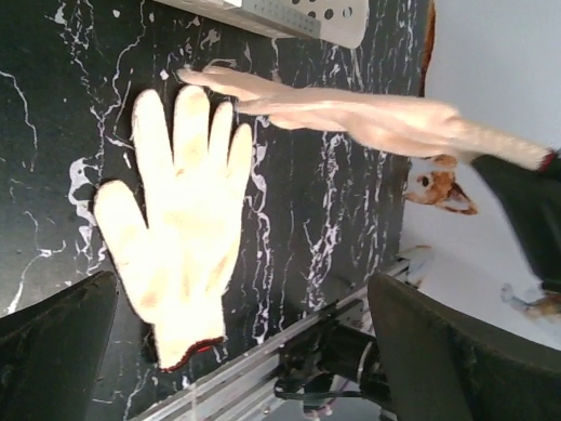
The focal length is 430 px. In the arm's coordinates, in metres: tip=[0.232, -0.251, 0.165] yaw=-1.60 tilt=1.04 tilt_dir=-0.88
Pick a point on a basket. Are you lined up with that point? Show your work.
Basket: pixel (312, 1)
Going straight down, the gripper lands at: (33, 217)
Error right in the image ≈ 0.223 m
Error up in the image ≈ 0.145 m
Image right, in the arm's axes = (cos(yaw), sin(yaw)) = (cos(-1.60), sin(-1.60)) = (-0.029, -1.000)
Image up, in the arm's axes = (-sin(yaw), cos(yaw)) = (1.000, -0.029)
Move = error right * image right + error up * image up = 0.223 * (-0.029, -1.000) + 0.145 * (1.000, -0.029) = (0.139, -0.227) m
Goal = tip + move = (0.232, -0.251) + (0.139, -0.227) = (0.371, -0.478) m
Distance to move = sqrt(0.139^2 + (-0.227)^2) = 0.266 m
Lined up (within 0.02 m)? 0.266 >= 0.02, so no
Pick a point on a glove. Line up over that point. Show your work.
Glove: pixel (176, 261)
Going straight down, the gripper lands at: (33, 217)
Error right in the image ≈ 0.099 m
Error up in the image ≈ -0.052 m
Image right, in the arm's axes = (cos(yaw), sin(yaw)) = (cos(-1.60), sin(-1.60)) = (-0.029, -1.000)
Image up, in the arm's axes = (-sin(yaw), cos(yaw)) = (1.000, -0.029)
Move = error right * image right + error up * image up = 0.099 * (-0.029, -1.000) + (-0.052) * (1.000, -0.029) = (-0.055, -0.097) m
Goal = tip + move = (0.232, -0.251) + (-0.055, -0.097) = (0.177, -0.348) m
Distance to move = sqrt((-0.055)^2 + (-0.097)^2) = 0.112 m
Lined up before moving (within 0.02 m)? 0.112 >= 0.02, so no
